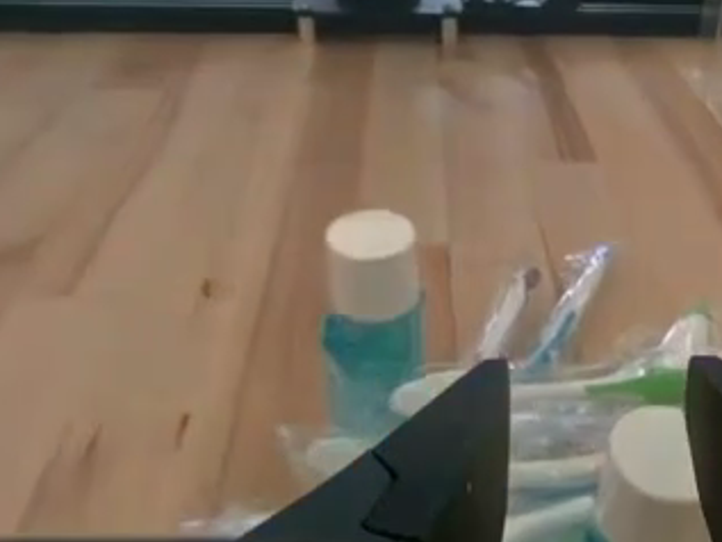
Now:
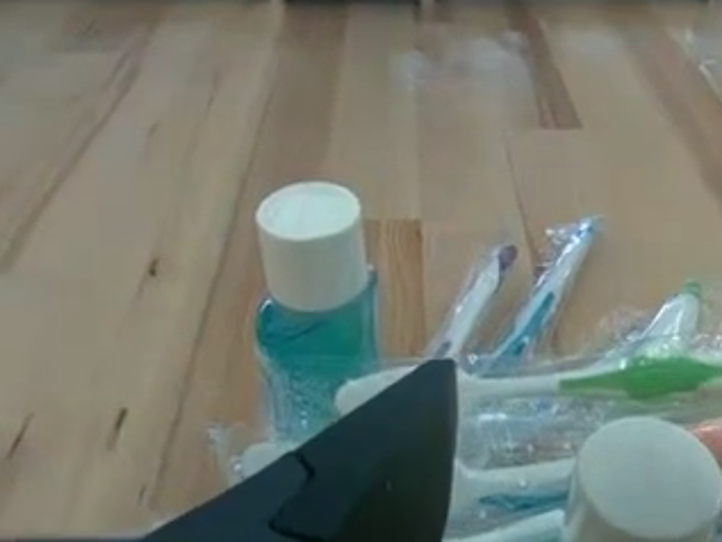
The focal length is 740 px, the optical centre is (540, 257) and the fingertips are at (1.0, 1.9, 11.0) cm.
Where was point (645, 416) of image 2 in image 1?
[668, 409]
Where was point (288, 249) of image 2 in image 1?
[351, 267]
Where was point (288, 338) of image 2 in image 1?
[350, 346]
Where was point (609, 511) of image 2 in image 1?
[638, 480]
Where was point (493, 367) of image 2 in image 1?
[523, 374]
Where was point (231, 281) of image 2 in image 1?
[278, 300]
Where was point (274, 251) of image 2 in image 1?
[340, 269]
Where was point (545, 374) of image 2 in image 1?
[571, 381]
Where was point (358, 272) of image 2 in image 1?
[410, 288]
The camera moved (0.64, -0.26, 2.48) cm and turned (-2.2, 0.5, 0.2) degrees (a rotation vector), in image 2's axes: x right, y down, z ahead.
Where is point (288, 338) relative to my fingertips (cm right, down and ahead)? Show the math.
Match in image 1: (350, 346)
Lens distortion: small
Corrected for the turn = (350, 346) rotated by (2.2, -0.5, -0.2) degrees = (344, 318)
Parallax in x = 344 - 288 = 56 px
Pixels from centre = 344 - 540 = -196 px
Depth = (focal length * move right - pixels from centre * move ahead) / parallax = (740 * 0.64 - (-196) * 2.48) / 56 = (473.6 - (-486.08)) / 56 = 959.68 / 56 = 17.1 cm
Right of the camera = (x - centre x) * depth / focal length = (288 - 540) * 17.1 / 740 = -5.8 cm
Down from the camera = (y - centre y) * depth / focal length = (338 - 257) * 17.1 / 740 = 1.9 cm
Offset = (right, down, depth) - fingertips = (-5.8, 1.9, 17.1) - (1.0, 1.9, 11.0) = (-6.8, 0.0, 6.1) cm
Between the fingers? no
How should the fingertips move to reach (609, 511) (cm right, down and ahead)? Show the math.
Match in image 1: (638, 480)
Lens distortion: small
Corrected for the turn = (638, 480) rotated by (2.2, -0.5, -0.2) degrees = (631, 449)
Parallax in y = 449 - 511 = -62 px
Pixels from centre = 449 - 257 = 192 px
Depth = (focal length * move down - pixels from centre * move ahead) / parallax = (740 * (-0.26) - 192 * 2.48) / (-62) = (-192.4 - 476.16) / (-62) = -668.56 / (-62) = 10.8 cm
Right of the camera = (x - centre x) * depth / focal length = (609 - 540) * 10.8 / 740 = 1.0 cm
Down from the camera = (y - centre y) * depth / focal length = (511 - 257) * 10.8 / 740 = 3.7 cm
Offset = (right, down, depth) - fingertips = (1.0, 3.7, 10.8) - (1.0, 1.9, 11.0) = (0.0, 1.8, -0.2) cm
Between the fingers? maybe
